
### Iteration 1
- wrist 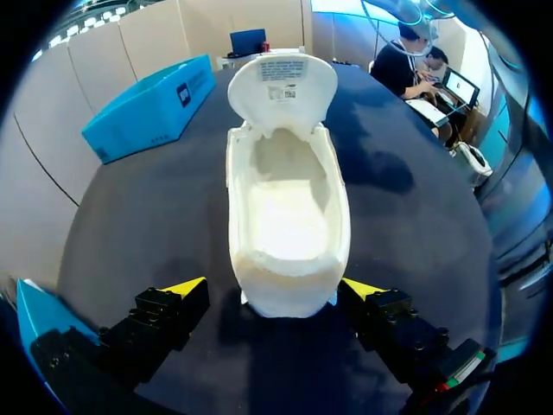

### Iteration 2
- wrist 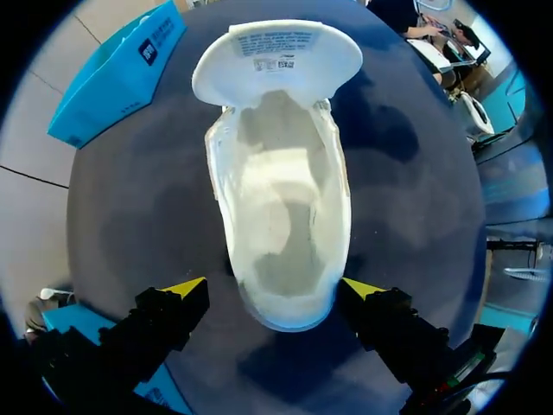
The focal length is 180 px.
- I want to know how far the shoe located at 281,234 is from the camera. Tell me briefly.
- 7.6 inches, roughly.
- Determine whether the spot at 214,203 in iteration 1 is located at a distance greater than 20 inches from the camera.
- no
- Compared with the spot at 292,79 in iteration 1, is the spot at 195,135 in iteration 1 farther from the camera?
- yes
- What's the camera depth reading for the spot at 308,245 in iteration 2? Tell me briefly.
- I'd estimate 7.5 inches.
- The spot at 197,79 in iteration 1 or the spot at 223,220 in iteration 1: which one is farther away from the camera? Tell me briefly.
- I'd go with the spot at 197,79 in iteration 1.
